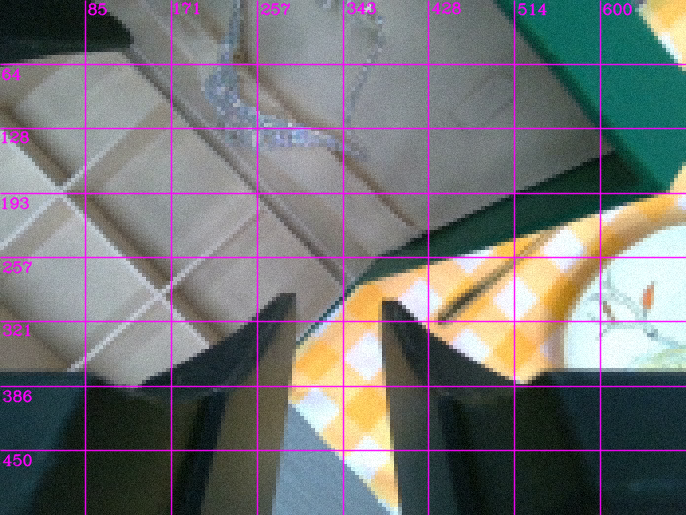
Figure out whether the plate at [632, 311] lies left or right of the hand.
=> right
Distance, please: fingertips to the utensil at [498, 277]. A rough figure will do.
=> 19 cm
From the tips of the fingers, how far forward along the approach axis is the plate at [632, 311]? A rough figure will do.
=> 9 cm
